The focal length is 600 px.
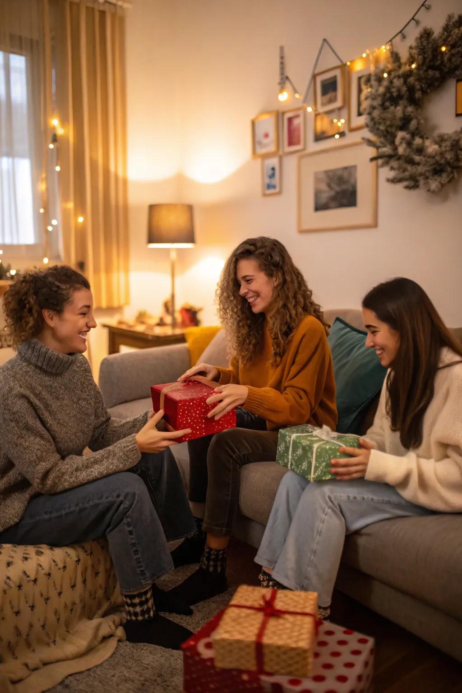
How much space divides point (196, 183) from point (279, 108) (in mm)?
1015

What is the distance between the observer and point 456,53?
7.75ft

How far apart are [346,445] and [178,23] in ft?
12.1

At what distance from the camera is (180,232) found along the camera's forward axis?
3930mm

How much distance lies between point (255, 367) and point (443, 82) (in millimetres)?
1415

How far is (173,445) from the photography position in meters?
2.40

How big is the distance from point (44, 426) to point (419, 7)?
7.54ft

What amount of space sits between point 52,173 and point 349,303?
212 cm

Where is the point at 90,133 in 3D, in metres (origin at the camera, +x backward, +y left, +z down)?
(-3.94, 0.91, -1.39)

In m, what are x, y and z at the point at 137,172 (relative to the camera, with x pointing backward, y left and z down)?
(-4.25, 0.66, -1.23)

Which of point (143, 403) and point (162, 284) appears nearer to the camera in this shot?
point (143, 403)

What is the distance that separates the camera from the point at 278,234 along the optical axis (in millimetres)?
3533

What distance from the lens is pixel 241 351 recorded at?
2260mm

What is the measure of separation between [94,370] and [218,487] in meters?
2.49

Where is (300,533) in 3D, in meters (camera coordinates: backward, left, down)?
(-1.59, -0.18, 0.49)

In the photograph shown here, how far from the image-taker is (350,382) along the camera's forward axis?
2270mm

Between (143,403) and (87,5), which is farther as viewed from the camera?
(87,5)

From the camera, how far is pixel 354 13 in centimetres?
289

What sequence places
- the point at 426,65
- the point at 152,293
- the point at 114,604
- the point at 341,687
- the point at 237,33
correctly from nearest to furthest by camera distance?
the point at 341,687 → the point at 114,604 → the point at 426,65 → the point at 237,33 → the point at 152,293

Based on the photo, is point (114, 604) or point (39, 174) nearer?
point (114, 604)

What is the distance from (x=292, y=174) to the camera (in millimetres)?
3395

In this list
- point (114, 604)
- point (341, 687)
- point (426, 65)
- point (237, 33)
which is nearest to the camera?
point (341, 687)

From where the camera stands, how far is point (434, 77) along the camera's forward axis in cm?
244
